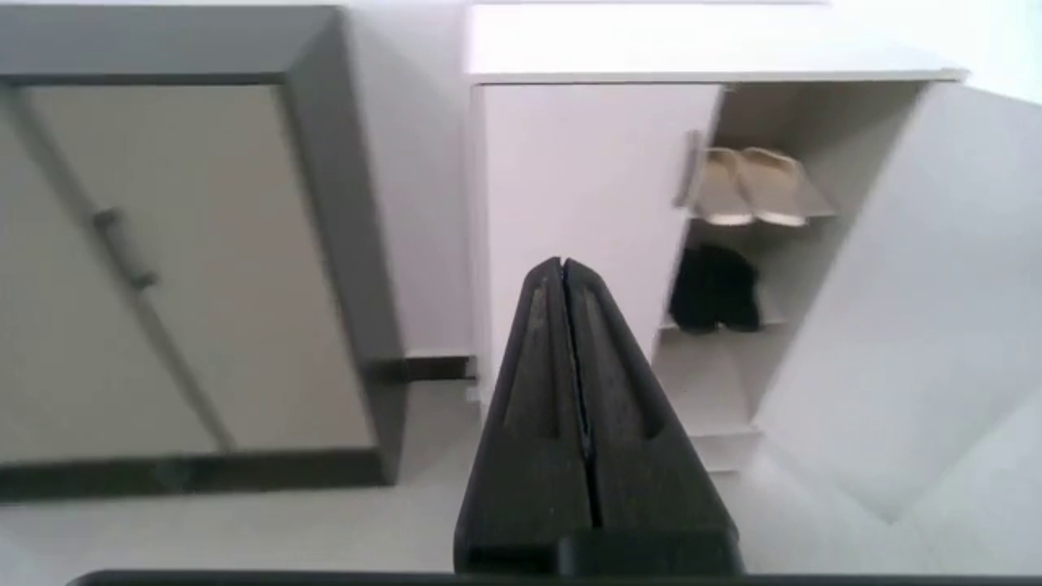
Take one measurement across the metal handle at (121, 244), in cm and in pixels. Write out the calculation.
Real size ~ 9.3 cm
Endpoints: (102, 209), (145, 286)
Apparent size = sqrt((145 - 102)**2 + (286 - 209)**2) = 88 px
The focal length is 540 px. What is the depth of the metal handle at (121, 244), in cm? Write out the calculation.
Depth = focal length * real size / apparent size = 540 * 9.3 / 88 = 57.1 cm
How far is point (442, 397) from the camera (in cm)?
103.4
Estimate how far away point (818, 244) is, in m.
0.690
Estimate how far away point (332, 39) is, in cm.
60.0
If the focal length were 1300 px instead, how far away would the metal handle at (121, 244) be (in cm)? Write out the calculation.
Depth = focal length * real size / apparent size = 1300 * 9.3 / 88 = 137.4 cm
